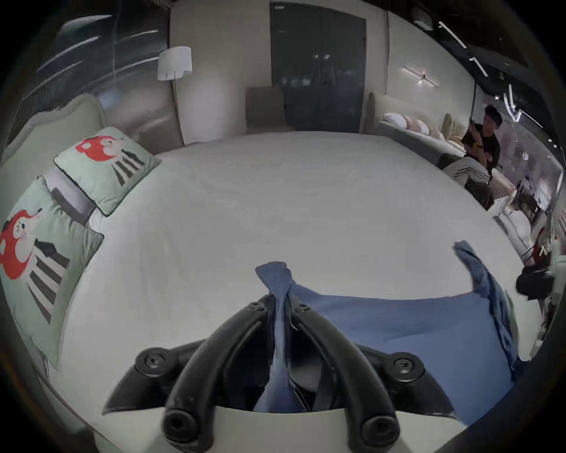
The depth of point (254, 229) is 12 inches.
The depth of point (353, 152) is 25 inches.
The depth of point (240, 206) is 14 inches.
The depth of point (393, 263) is 9 inches.
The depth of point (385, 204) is 14 inches.
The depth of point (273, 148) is 25 inches.
